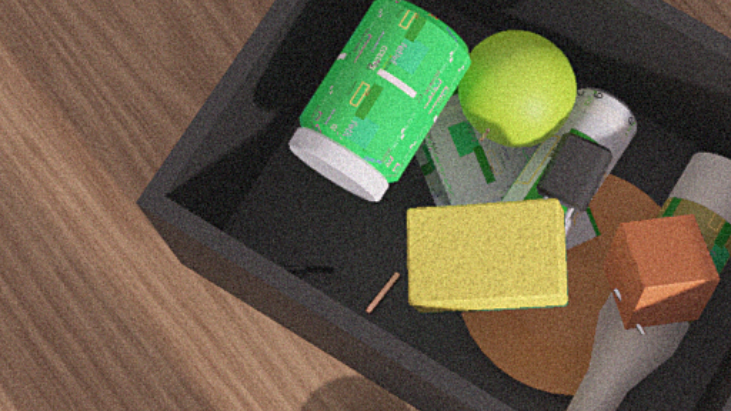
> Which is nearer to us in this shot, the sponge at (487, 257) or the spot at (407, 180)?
I'd say the sponge at (487, 257).
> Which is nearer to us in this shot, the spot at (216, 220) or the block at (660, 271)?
I'd say the block at (660, 271).
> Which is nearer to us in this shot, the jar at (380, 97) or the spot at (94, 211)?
I'd say the jar at (380, 97).
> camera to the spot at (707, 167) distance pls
The camera is 1003 millimetres from the spot at (707, 167).
